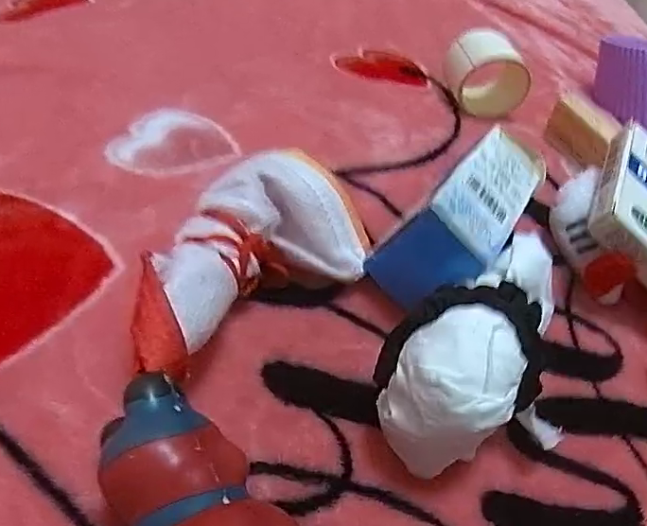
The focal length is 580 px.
Q1. Give me the range from the camera to the surface at (469, 159).
1. 28.0 centimeters
2. 18.0 centimeters
A1. 2.

Q2. Give me the range from the camera to the surface at (99, 479).
1. 10.8 centimeters
2. 22.3 centimeters
A2. 1.

Q3. Give me the range from the camera to the surface at (462, 271).
1. 16.2 centimeters
2. 31.9 centimeters
3. 123.7 centimeters
4. 62.8 centimeters
A3. 1.

Q4. Give me the range from the camera to the surface at (113, 236).
1. 9.3 centimeters
2. 18.4 centimeters
A4. 2.

Q5. Give me the range from the camera to the surface at (20, 365).
1. 6.6 centimeters
2. 31.4 centimeters
3. 68.3 centimeters
4. 14.4 centimeters
A5. 4.

Q6. Give me the range from the camera to the surface at (512, 58).
1. 17.1 centimeters
2. 26.4 centimeters
3. 11.1 centimeters
A6. 2.

